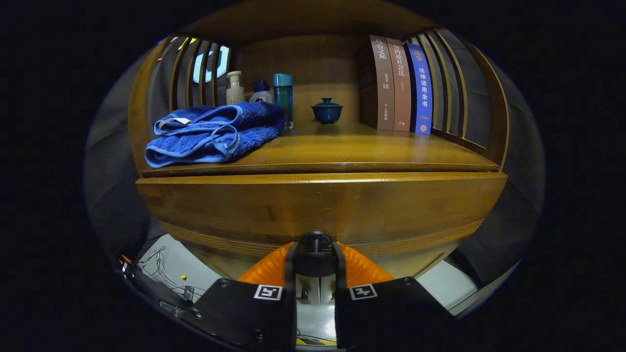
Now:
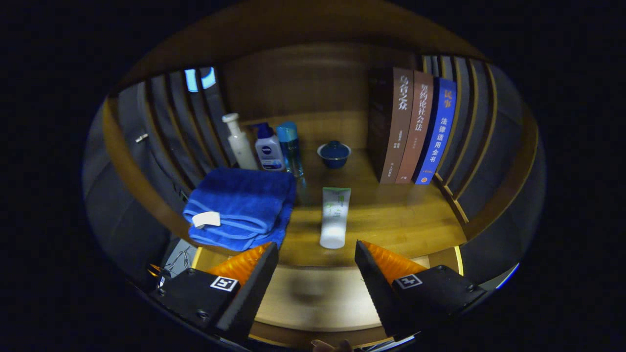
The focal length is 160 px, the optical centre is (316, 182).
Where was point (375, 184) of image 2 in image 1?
[373, 130]
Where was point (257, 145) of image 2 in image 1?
[252, 98]
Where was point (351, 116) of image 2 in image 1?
[343, 88]
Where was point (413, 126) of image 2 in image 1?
[396, 72]
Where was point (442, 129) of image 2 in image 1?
[422, 76]
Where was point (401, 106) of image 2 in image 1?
[381, 56]
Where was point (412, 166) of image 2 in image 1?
[406, 114]
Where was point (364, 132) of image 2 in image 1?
[355, 103]
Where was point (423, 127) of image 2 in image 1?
[405, 73]
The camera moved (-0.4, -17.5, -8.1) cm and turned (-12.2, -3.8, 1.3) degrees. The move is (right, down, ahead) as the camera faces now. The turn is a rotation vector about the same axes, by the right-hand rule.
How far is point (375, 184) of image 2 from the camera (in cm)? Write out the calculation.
Match in image 1: (373, 130)
Lens distortion: too large to triangulate
Depth ~ 31.4 cm
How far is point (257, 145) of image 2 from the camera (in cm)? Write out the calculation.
Match in image 1: (252, 98)
Lens distortion: too large to triangulate
Depth ~ 33.4 cm
